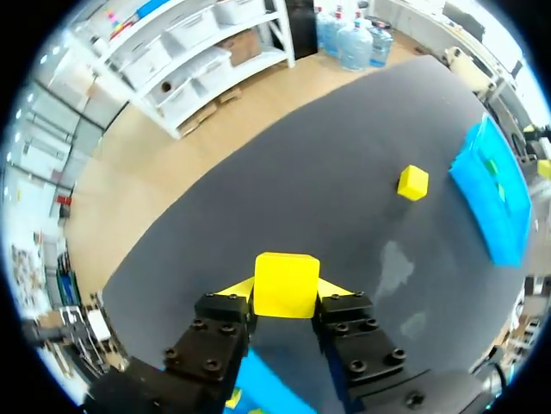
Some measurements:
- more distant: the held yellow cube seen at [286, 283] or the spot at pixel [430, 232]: the spot at pixel [430, 232]
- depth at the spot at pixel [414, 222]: 19.1 centimetres
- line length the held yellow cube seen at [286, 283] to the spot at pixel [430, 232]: 21.9 centimetres
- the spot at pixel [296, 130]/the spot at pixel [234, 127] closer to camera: the spot at pixel [296, 130]
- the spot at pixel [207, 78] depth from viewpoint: 88.8 centimetres
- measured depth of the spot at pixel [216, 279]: 21.1 centimetres
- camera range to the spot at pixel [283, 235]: 21.0 centimetres
